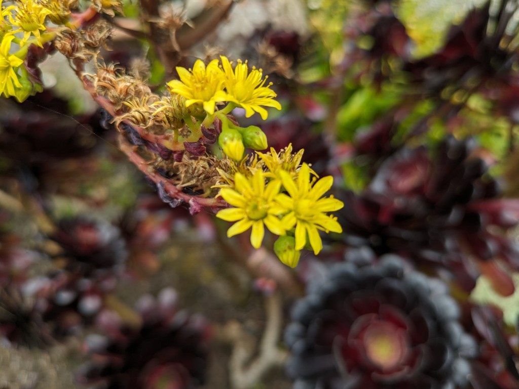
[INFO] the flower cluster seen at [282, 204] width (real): 3 centimetres
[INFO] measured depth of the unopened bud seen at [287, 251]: 13 centimetres
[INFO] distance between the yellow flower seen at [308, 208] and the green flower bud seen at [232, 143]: 2 centimetres
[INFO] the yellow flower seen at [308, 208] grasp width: 2 centimetres
